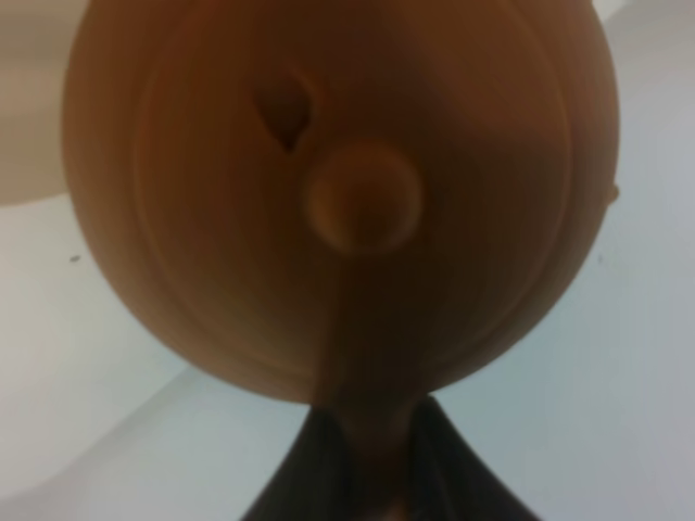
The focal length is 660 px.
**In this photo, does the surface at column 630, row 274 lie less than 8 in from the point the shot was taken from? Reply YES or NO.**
NO

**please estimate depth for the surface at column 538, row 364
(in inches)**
Roughly 17.8 in

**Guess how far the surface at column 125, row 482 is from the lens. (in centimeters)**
Roughly 46.1 cm

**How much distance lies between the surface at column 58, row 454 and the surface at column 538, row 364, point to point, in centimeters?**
Roughly 33.4 cm

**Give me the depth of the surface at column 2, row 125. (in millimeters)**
Roughly 195 mm

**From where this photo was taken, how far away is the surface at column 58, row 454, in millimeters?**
Roughly 459 mm

